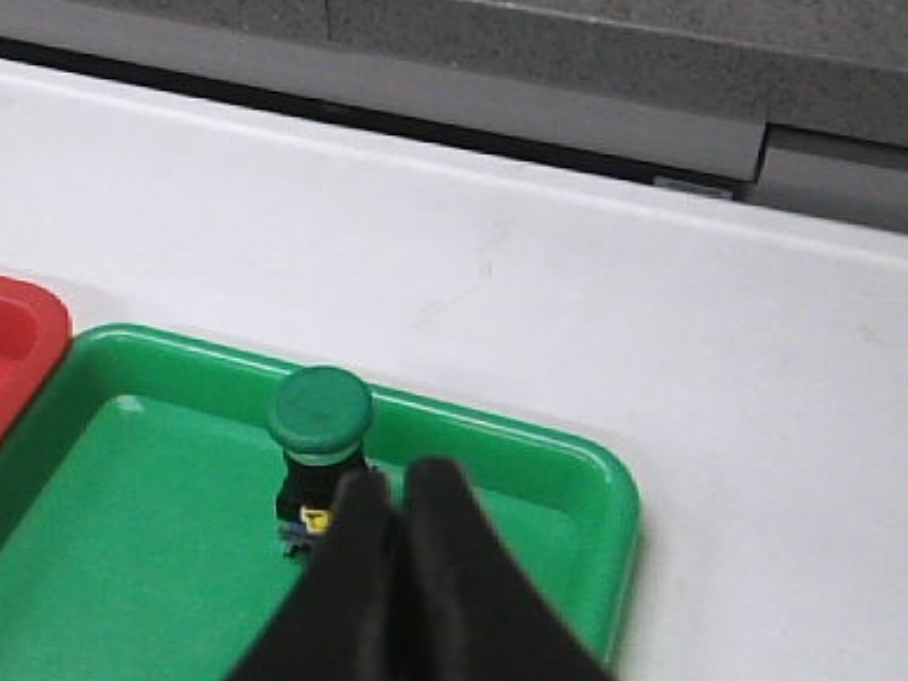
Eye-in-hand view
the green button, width 3.6 centimeters
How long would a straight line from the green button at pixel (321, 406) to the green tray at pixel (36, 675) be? 14.1 centimeters
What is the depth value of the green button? 39.8 centimeters
